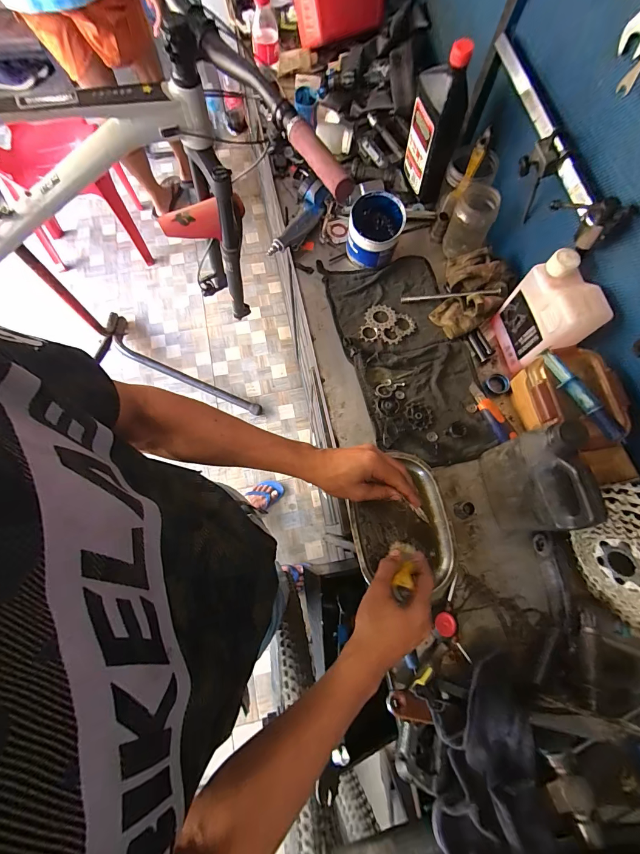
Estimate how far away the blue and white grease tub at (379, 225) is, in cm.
66.0
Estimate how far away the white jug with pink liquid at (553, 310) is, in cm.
55.6
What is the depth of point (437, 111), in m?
0.605
